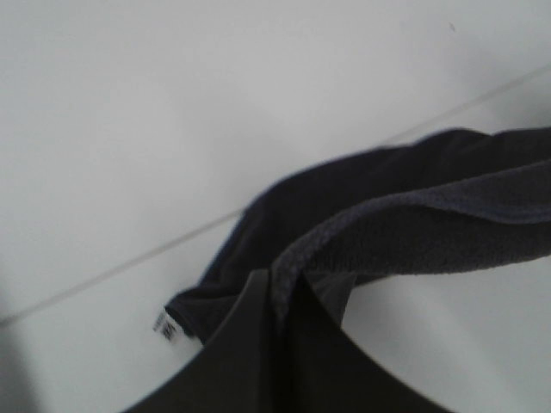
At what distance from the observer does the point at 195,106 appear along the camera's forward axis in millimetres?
409

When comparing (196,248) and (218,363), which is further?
(196,248)

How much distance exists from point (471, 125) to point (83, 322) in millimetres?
359

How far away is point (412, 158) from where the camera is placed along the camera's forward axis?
361 millimetres

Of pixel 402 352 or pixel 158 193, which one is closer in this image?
pixel 402 352

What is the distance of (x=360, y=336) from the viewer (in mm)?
301

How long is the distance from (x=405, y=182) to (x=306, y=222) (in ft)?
0.290

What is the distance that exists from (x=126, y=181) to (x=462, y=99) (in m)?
0.314

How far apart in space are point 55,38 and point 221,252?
12.53 inches

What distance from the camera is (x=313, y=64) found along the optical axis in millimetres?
431

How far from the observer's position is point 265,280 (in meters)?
0.107

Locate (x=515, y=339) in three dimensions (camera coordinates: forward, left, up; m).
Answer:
(0.296, -0.167, -0.105)

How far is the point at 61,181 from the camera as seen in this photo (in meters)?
0.371

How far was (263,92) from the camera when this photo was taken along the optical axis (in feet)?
1.360

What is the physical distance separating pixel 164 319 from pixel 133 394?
0.051m

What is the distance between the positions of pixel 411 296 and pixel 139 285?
20.4 cm

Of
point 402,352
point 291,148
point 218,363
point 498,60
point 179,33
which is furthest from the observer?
point 179,33

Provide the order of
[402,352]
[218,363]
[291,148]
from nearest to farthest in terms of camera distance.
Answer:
1. [218,363]
2. [402,352]
3. [291,148]

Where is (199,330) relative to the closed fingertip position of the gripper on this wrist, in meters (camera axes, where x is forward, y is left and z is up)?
(0.182, 0.053, -0.070)

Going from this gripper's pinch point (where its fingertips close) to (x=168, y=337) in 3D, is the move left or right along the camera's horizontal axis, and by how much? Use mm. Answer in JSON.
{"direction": "left", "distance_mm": 75}

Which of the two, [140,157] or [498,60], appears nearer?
[140,157]

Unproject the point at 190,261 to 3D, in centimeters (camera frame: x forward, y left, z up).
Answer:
(33.2, 6.5, -5.8)

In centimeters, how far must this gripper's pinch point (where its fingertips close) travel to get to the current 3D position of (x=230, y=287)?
20.4

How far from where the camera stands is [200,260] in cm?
33.3

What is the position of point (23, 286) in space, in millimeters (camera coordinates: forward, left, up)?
(326, 190, -75)

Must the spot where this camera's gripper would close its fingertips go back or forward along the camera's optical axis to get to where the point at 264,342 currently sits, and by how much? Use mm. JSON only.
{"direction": "back", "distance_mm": 39}

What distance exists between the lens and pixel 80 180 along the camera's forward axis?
1.219 feet
